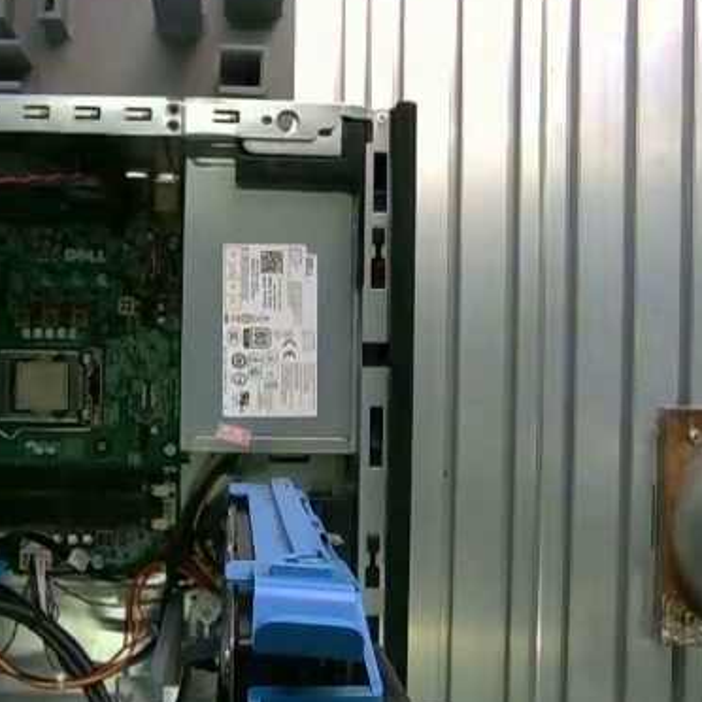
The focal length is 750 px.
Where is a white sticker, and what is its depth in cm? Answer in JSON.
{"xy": [268, 302], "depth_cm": 33.6}
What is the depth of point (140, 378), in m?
0.47
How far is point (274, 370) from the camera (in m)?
0.34
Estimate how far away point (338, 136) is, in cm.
32.3
